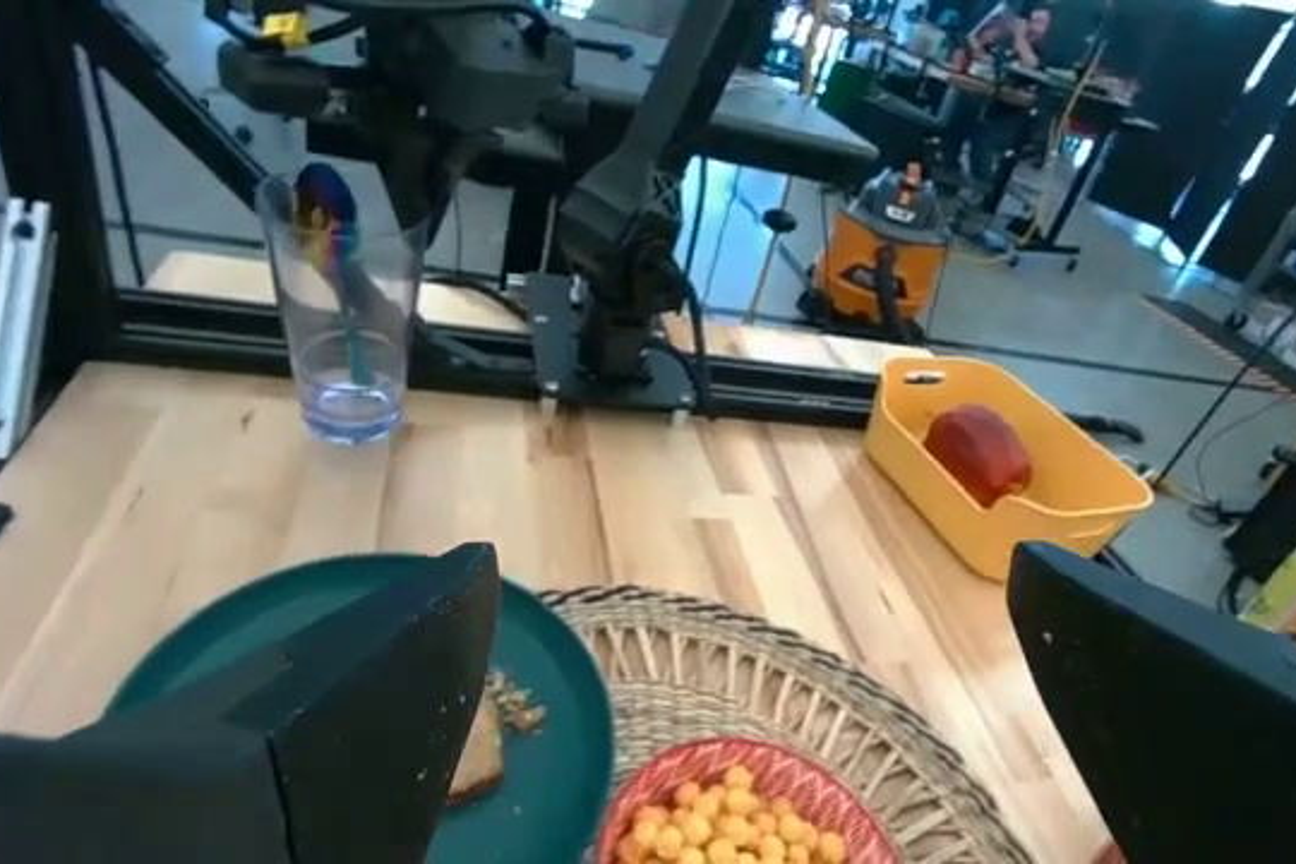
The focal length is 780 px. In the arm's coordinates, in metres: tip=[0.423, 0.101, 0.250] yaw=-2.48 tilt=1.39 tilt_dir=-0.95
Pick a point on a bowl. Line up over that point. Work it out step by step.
Bowl: pixel (733, 819)
Going straight down, the gripper lands: below the picture
Gap right in the picture ≈ 0.055 m
Gap up in the picture ≈ 0.094 m
Picture right, in the arm's axes = (cos(yaw), sin(yaw)) = (cos(-2.48), sin(-2.48)) = (-0.789, -0.614)
Picture up, in the arm's axes = (-sin(yaw), cos(yaw)) = (0.614, -0.789)
Move = gap right * picture right + gap up * picture up = 0.055 * (-0.789, -0.614) + 0.094 * (0.614, -0.789) = (0.014, -0.108) m
Goal = tip + move = (0.423, 0.101) + (0.014, -0.108) = (0.437, -0.007) m
Distance to move = sqrt(0.014^2 + (-0.108)^2) = 0.109 m
Lined up already (within 0.02 m)? 0.109 >= 0.02, so no
